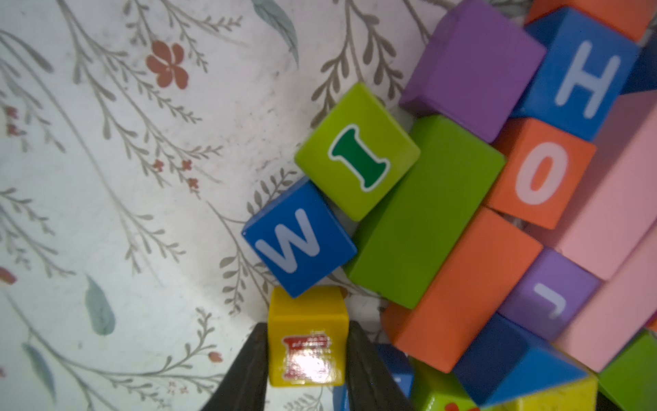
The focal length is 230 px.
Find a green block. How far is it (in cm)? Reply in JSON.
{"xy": [359, 151], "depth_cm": 6.8}
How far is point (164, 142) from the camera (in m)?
0.082
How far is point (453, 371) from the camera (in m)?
0.092
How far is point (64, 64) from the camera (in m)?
0.076
